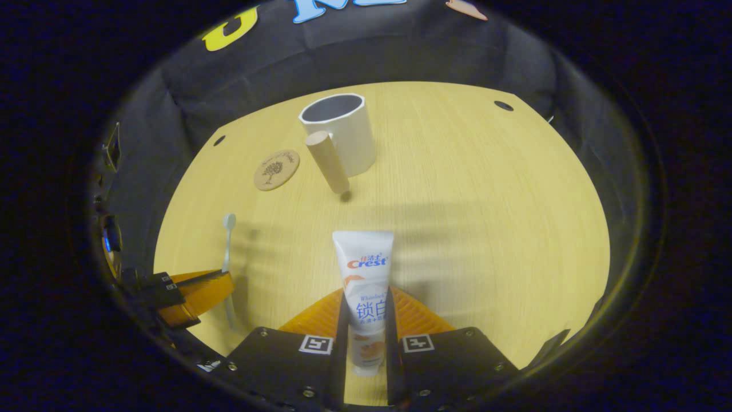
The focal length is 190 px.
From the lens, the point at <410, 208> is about 18.8 cm away.
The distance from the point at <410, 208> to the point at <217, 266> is 28.9 cm.
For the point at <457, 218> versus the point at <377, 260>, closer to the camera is the point at <377, 260>.
